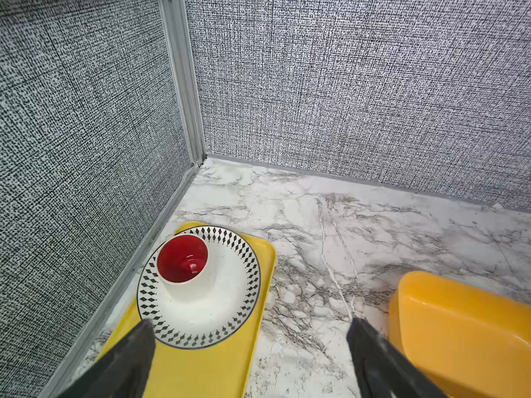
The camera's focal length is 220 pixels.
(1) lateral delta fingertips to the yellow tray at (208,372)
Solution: 5.6 cm left
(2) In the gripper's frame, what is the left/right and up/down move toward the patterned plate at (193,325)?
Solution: 8.5 cm left and 22.9 cm down
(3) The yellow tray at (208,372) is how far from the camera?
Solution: 31.6 cm
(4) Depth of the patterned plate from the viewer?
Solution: 34.7 cm
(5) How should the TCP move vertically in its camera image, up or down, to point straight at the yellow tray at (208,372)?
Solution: Down
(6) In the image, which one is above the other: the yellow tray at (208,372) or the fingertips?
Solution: The fingertips
